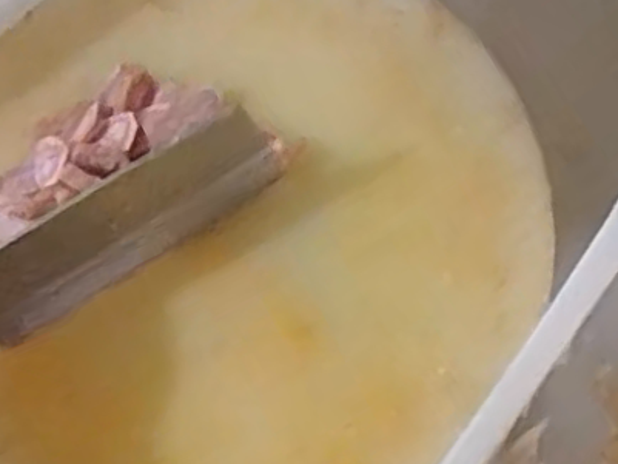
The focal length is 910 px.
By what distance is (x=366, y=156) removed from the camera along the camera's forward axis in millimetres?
595

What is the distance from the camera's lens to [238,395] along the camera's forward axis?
1.852ft

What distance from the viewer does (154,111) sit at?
598mm

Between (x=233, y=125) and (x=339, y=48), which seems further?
(x=339, y=48)

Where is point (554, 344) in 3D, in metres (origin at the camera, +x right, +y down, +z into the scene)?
(0.133, 0.061, 0.484)

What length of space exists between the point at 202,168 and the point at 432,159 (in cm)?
15.0

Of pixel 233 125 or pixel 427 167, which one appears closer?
pixel 233 125

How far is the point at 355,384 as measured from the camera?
1.844ft

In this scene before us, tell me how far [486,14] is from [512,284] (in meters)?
0.533

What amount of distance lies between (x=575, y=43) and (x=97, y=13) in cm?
58.0

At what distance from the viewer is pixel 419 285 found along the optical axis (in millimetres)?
573

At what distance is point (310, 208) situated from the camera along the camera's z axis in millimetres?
587

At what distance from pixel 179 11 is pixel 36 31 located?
9.7 cm

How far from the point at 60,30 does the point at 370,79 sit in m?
0.216

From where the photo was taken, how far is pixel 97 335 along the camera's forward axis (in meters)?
0.571

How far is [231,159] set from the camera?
1.787ft

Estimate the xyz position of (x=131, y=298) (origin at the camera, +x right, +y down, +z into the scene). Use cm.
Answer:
(-10.7, 4.0, 57.8)

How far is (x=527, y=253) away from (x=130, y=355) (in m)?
0.252

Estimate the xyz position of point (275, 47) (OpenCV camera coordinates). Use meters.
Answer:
(-0.023, -0.127, 0.622)

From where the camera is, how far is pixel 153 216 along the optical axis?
0.551 metres
